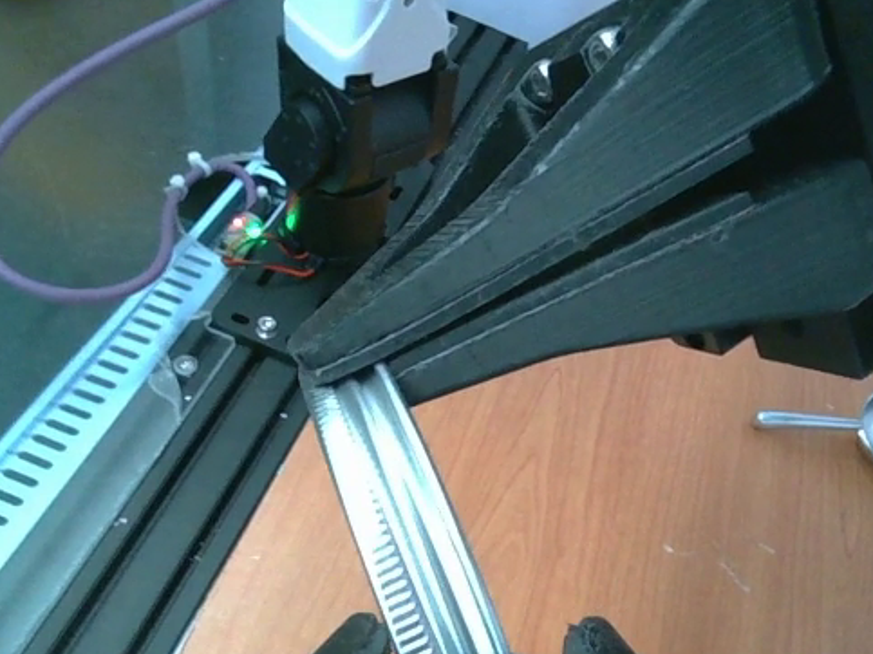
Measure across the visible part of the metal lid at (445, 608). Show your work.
Actual size ~ 1.3 cm
Endpoints: (389, 630), (487, 593)
Apparent size = sqrt((487 - 389)**2 + (630 - 593)**2) = 105 px
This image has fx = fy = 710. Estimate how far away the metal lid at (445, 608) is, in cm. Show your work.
Distance = focal length * actual size / apparent size = 710 * 1.3 / 105 = 8.8 cm
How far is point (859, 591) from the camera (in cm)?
41.3
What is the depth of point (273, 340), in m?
0.41
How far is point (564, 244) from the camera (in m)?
0.09
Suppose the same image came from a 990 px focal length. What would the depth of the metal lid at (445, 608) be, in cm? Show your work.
Distance = focal length * actual size / apparent size = 990 * 1.3 / 105 = 12.3 cm
